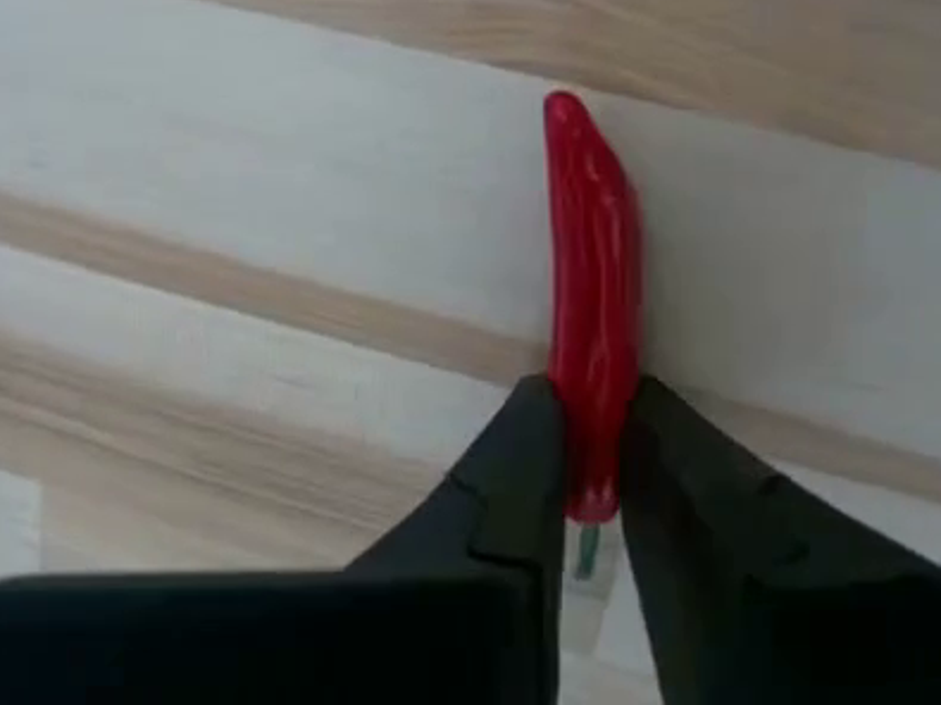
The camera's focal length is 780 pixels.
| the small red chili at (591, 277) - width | 1 centimetre. |
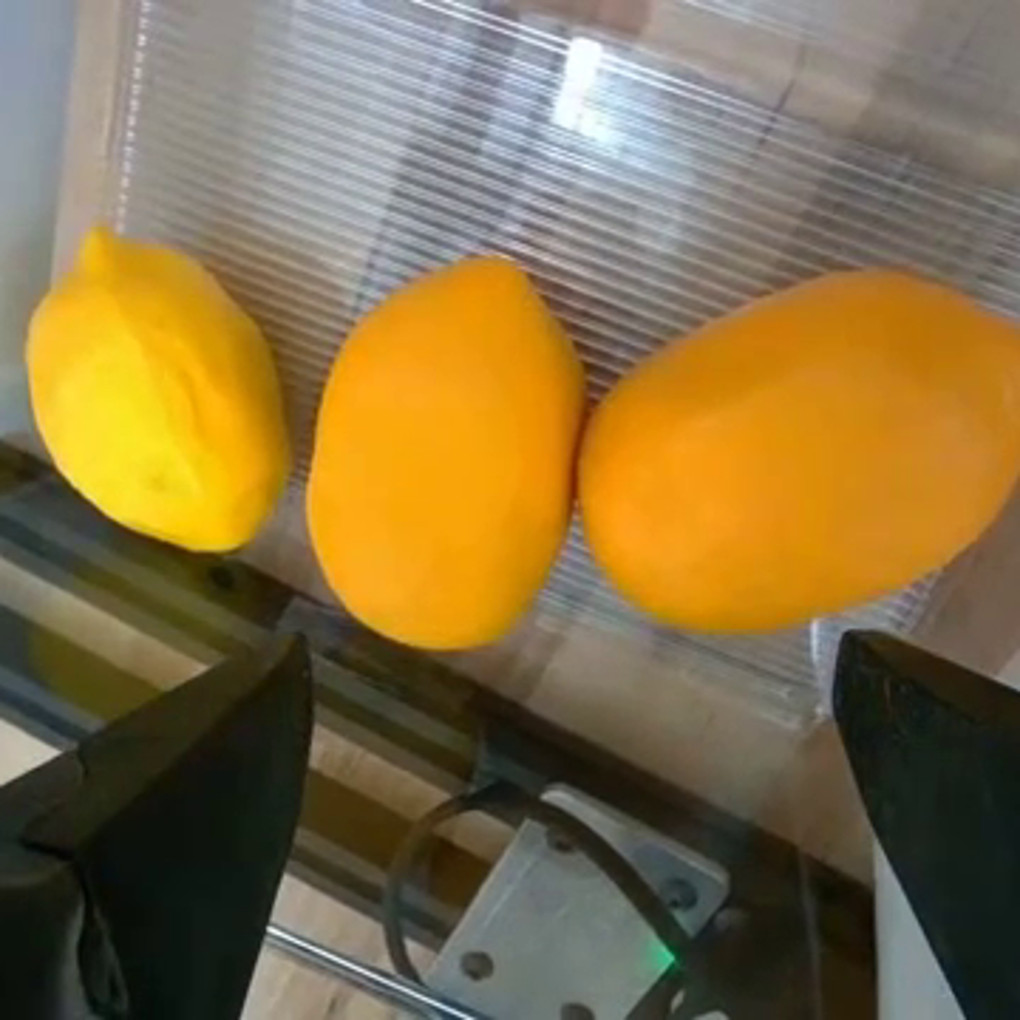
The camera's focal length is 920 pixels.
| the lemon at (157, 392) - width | 6 centimetres. |
